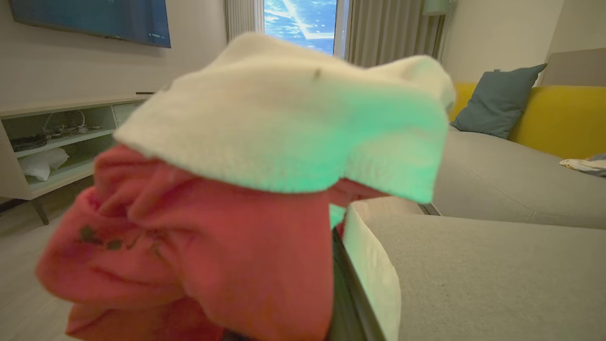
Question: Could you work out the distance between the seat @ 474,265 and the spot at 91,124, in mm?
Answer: 1794 mm.

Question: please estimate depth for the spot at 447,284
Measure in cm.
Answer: 31.4 cm.

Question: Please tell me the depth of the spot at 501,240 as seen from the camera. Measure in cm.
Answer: 40.4 cm.

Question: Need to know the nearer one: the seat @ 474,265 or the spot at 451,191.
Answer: The seat @ 474,265.

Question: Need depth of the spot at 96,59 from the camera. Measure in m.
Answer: 1.476 m.

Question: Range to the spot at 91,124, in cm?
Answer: 130.8 cm.

